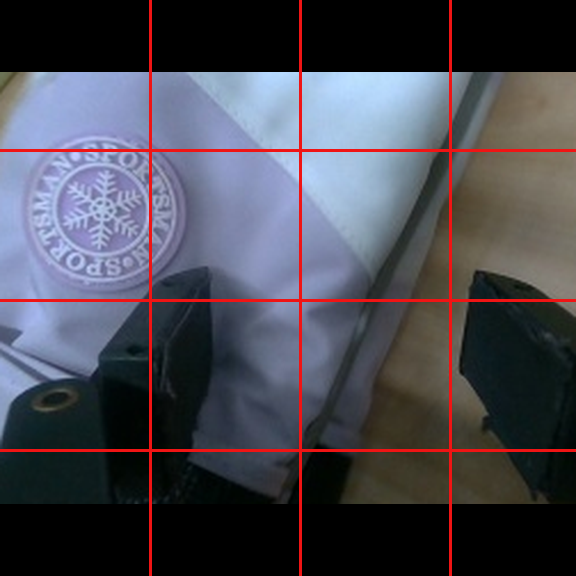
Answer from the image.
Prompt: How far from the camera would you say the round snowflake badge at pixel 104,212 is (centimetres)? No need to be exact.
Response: 10 cm

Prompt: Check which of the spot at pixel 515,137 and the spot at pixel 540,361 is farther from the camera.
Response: the spot at pixel 515,137

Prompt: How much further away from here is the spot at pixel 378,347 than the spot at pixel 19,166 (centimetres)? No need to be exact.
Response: 3 cm

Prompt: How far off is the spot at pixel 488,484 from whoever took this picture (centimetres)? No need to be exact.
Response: 11 cm

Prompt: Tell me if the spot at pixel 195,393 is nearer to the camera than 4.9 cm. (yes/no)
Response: no

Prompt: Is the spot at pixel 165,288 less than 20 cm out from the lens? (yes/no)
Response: yes

